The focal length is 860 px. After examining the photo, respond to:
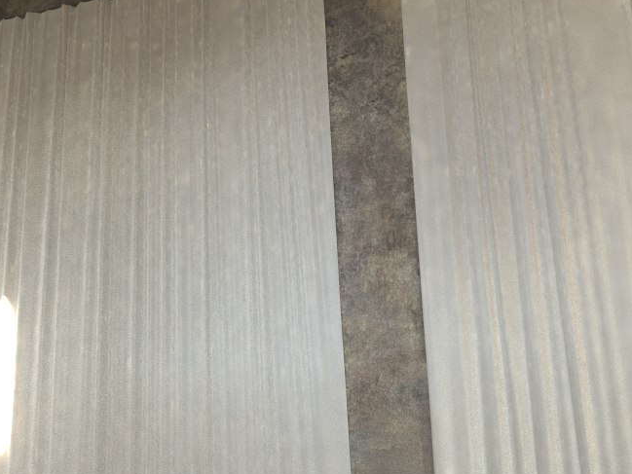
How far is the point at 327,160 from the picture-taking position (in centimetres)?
1037

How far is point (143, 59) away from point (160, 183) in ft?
6.14

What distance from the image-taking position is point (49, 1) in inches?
489

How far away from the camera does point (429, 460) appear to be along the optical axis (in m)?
9.02

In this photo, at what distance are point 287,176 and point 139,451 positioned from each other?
12.1 ft

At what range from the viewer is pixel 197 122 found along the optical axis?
10.9 m

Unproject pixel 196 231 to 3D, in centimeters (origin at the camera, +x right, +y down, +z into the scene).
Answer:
(-146, -7, 1041)

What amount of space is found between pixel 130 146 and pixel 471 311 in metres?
4.83

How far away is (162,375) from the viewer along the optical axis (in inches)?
386

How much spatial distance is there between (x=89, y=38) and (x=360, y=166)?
4.34 meters

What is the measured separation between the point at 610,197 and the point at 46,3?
26.8 feet

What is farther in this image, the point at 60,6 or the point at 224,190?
the point at 60,6

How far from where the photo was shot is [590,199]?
31.1ft

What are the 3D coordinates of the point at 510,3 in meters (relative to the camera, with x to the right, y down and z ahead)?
(2.27, -2.73, 10.57)

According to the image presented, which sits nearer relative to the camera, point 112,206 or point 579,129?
point 579,129

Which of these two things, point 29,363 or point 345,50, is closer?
point 29,363

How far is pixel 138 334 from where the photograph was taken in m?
10.1

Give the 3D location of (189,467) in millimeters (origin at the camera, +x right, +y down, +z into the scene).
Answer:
(-1418, 2594, 9381)

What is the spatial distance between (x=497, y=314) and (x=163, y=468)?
13.3 feet

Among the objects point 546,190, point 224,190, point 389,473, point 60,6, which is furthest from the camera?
point 60,6

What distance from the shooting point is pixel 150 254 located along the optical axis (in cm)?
1040

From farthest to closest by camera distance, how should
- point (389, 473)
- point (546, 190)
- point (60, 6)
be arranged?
point (60, 6)
point (546, 190)
point (389, 473)

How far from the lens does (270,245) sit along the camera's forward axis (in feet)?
33.3
